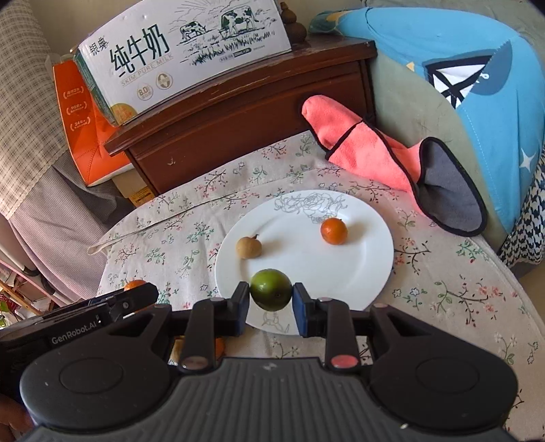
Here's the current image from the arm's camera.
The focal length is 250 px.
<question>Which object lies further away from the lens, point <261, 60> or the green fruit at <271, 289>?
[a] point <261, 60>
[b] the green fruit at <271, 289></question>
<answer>a</answer>
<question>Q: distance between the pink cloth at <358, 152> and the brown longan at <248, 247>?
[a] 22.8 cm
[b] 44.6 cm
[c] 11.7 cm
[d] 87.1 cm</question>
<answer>a</answer>
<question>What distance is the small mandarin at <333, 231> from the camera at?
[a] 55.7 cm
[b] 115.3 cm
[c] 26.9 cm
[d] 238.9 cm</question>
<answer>c</answer>
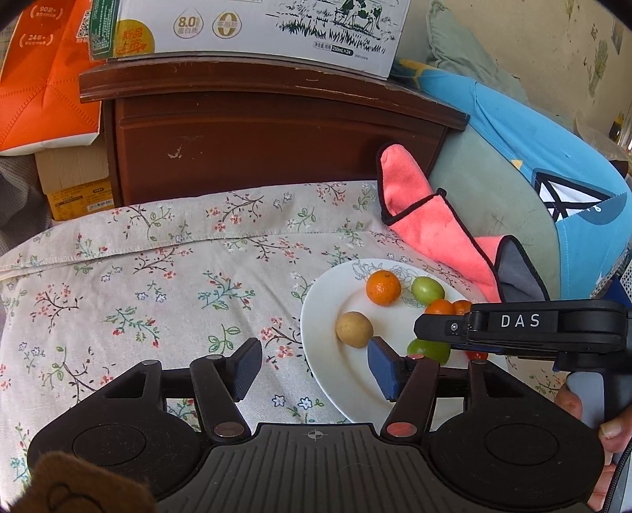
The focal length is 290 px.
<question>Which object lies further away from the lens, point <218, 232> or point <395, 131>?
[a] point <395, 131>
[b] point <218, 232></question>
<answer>a</answer>
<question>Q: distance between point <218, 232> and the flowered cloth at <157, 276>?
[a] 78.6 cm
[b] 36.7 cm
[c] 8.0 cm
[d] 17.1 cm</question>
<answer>c</answer>
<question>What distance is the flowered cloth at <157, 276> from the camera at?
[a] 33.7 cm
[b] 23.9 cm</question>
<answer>b</answer>
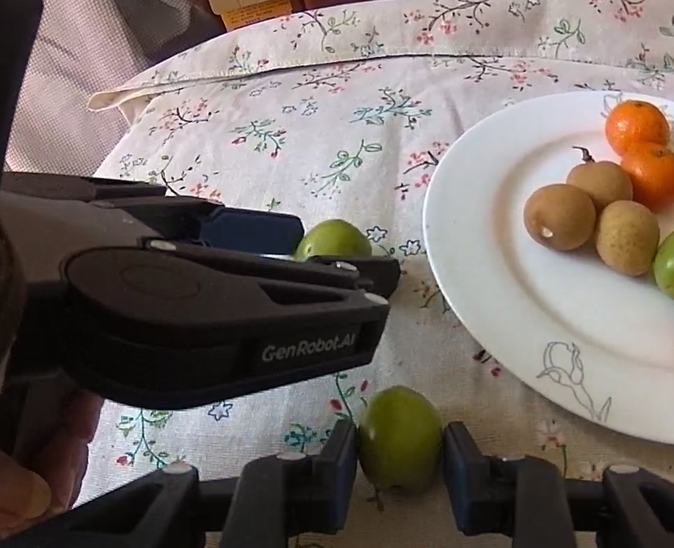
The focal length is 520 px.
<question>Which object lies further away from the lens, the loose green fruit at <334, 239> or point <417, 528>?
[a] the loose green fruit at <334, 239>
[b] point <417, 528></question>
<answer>a</answer>
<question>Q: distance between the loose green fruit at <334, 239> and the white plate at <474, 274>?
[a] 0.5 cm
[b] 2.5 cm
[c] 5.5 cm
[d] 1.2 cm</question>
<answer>c</answer>
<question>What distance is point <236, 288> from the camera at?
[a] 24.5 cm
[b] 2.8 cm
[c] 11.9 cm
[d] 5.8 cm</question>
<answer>c</answer>
